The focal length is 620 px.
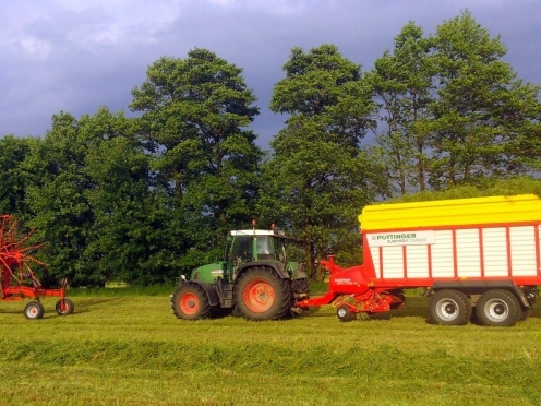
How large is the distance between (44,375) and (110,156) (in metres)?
23.5

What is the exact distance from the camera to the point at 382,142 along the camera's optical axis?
27.7 metres

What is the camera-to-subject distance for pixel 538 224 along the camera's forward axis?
1251cm

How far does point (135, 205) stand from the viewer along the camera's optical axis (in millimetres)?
29751

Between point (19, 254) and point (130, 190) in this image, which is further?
point (130, 190)

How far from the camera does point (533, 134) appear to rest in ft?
85.2

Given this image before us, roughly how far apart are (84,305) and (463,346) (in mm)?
15821

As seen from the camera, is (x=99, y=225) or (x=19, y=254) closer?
(x=19, y=254)

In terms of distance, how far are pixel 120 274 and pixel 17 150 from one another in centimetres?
1079

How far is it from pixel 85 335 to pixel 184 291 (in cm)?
357

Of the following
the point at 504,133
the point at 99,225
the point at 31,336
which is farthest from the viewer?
the point at 99,225

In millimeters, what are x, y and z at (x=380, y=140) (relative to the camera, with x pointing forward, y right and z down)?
(27838, 4885, -2803)

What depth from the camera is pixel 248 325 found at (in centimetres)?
1341

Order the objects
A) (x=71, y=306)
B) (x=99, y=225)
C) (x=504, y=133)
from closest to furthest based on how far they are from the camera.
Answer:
(x=71, y=306), (x=504, y=133), (x=99, y=225)

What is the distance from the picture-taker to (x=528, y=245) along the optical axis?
1258cm

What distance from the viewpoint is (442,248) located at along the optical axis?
13246 mm

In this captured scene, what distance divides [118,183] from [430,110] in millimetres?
15285

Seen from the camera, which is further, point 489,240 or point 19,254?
point 19,254

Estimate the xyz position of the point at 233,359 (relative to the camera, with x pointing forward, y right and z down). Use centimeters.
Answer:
(871, -52, 221)

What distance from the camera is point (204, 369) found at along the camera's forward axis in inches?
329

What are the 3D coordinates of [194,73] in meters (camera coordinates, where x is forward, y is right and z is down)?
(31.93, -3.94, -6.71)

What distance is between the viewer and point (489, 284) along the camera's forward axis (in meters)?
12.7

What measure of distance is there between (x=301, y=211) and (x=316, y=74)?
21.6 feet
